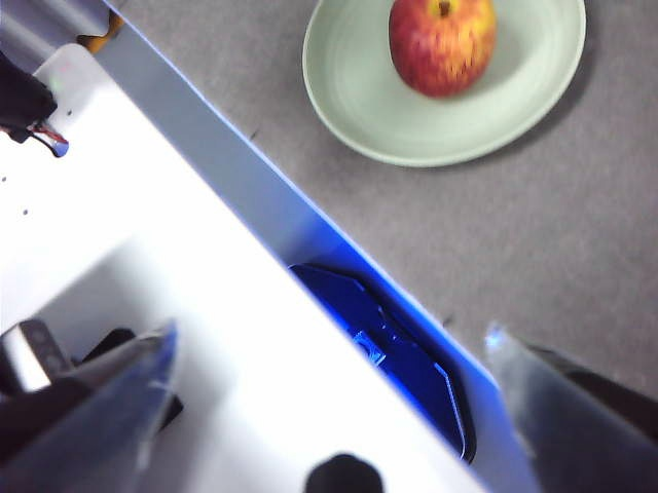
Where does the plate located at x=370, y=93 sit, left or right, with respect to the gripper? Right for the plate located at x=370, y=93.
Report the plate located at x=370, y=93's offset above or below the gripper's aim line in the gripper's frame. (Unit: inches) It's 2.0 in up in the gripper's frame.
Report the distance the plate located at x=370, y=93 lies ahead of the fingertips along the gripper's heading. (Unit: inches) Still 10.6 in.
